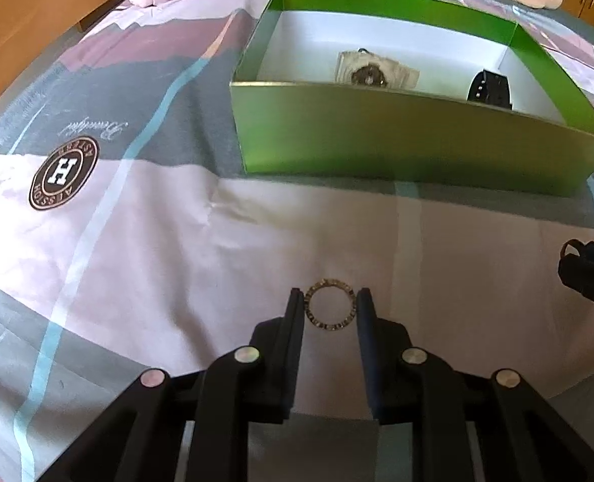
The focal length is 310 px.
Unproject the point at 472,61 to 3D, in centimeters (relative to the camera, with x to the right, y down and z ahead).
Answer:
(20.3, -21.1, 27.6)

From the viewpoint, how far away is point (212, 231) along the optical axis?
0.589 ft

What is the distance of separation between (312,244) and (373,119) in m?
0.077

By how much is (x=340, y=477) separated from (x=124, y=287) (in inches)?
6.10

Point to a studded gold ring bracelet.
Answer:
[331, 284]

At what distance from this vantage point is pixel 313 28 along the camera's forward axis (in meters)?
0.276

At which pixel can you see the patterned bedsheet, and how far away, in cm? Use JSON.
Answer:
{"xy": [125, 261], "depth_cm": 17.1}

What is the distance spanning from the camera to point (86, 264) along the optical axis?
17.1 cm

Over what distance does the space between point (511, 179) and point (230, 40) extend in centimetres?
31.9

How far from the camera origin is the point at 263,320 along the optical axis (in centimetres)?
15.6

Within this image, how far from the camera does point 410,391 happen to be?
0.069 metres

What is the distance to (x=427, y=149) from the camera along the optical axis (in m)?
0.167

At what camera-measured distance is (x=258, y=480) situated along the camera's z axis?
0.379 feet

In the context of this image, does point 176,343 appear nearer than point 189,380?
No

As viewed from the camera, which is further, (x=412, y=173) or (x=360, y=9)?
(x=360, y=9)

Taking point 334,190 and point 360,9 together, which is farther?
point 360,9

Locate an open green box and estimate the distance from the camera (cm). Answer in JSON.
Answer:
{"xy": [408, 142], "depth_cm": 16.4}

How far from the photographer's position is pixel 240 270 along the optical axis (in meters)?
0.168

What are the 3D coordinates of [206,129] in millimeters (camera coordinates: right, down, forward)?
(-72, -85, 222)

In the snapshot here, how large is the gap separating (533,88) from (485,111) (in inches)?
7.38
